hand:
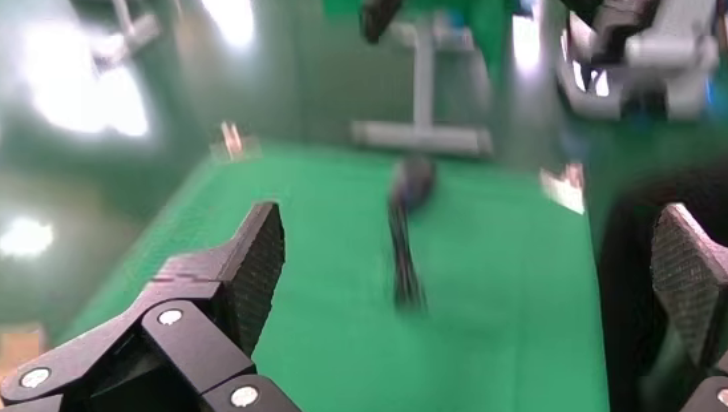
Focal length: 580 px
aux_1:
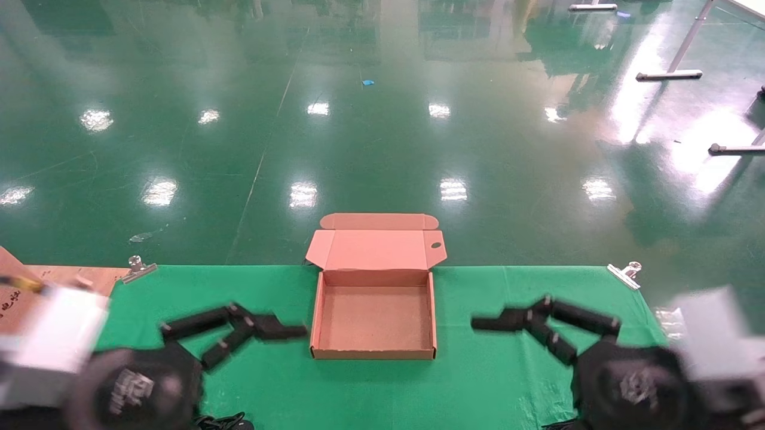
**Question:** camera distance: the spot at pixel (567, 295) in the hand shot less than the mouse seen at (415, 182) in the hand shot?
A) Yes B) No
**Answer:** A)

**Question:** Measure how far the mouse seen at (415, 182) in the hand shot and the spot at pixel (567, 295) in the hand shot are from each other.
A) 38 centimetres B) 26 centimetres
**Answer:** B)

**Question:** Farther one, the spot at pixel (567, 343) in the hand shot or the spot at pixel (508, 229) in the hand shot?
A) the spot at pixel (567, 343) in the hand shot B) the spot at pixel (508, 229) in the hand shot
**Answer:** B)

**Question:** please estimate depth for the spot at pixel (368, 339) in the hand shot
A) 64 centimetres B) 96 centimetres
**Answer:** A)

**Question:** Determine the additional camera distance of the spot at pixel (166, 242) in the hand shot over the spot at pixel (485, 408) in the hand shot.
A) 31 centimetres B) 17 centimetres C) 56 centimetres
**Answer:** B)

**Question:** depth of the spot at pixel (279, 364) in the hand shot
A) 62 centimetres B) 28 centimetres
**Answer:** A)

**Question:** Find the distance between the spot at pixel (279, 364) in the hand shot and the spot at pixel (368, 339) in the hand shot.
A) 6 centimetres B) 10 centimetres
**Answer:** B)

